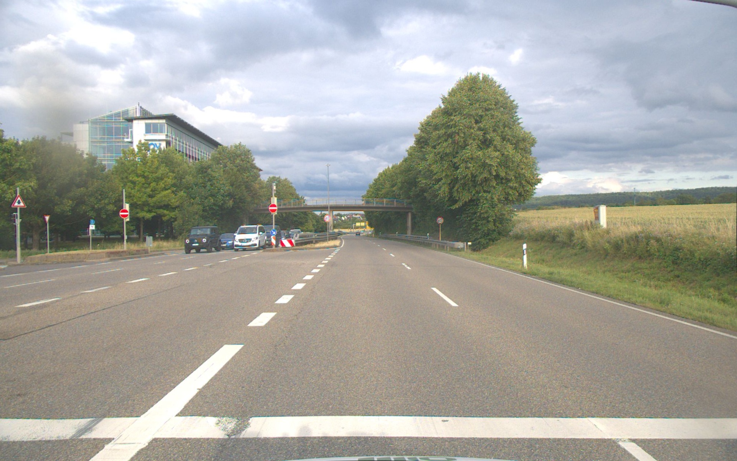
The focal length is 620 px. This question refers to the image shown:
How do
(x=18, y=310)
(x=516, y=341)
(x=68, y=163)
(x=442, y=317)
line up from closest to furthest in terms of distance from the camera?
(x=516, y=341) → (x=442, y=317) → (x=18, y=310) → (x=68, y=163)

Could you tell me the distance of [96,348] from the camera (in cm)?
800

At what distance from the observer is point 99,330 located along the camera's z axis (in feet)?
31.3

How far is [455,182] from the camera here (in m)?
48.0

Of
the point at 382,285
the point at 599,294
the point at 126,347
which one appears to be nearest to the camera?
the point at 126,347

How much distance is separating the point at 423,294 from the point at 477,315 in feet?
11.9

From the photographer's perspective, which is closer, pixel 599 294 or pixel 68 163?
pixel 599 294

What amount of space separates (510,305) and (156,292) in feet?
27.7

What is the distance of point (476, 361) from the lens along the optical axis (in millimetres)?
7298

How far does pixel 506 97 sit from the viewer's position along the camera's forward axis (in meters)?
51.1

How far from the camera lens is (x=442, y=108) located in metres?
57.3

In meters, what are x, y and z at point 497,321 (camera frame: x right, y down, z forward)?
(2.09, 1.54, 10.54)

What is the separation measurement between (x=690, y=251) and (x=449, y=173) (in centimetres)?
2845

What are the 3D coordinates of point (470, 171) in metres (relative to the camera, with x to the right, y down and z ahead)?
(7.04, -3.89, 45.80)

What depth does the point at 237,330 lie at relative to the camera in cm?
941

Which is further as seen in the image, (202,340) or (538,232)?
(538,232)

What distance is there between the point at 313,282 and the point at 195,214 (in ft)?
212

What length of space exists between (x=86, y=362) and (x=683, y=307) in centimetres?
1061

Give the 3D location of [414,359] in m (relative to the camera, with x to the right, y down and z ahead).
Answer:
(0.47, 1.49, 7.32)

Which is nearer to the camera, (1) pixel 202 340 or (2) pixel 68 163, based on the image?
(1) pixel 202 340

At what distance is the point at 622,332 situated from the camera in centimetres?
940

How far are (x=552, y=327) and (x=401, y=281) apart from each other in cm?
910

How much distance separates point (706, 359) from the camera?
7.49 meters
